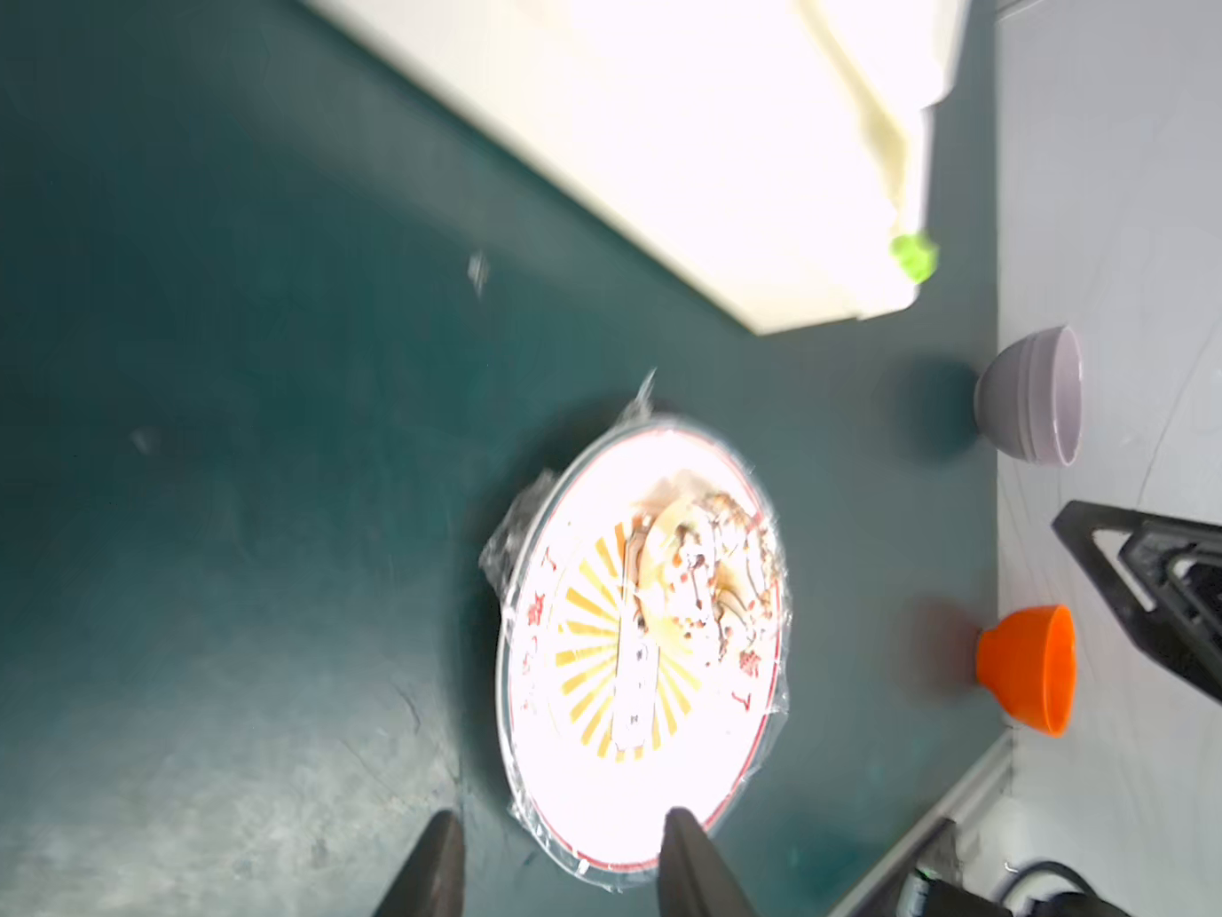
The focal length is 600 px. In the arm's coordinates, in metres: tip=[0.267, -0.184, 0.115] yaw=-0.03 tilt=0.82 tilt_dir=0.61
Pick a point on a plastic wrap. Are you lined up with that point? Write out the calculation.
Plastic wrap: pixel (634, 557)
Going straight down, the gripper lands at: (328, 698)
Gap right in the picture ≈ 0.120 m
Gap up in the picture ≈ 0.034 m
Picture right, in the arm's axes = (cos(yaw), sin(yaw)) = (cos(-0.03), sin(-0.03)) = (1.000, -0.030)
Picture up, in the arm's axes = (-sin(yaw), cos(yaw)) = (0.030, 1.000)
Move = gap right * picture right + gap up * picture up = 0.120 * (1.000, -0.030) + 0.034 * (0.030, 1.000) = (0.121, 0.030) m
Target = tip + move = (0.267, -0.184) + (0.121, 0.030) = (0.388, -0.154) m
Distance to move = sqrt(0.121^2 + 0.030^2) = 0.125 m
Lined up (within 0.02 m)? 0.125 >= 0.02, so no
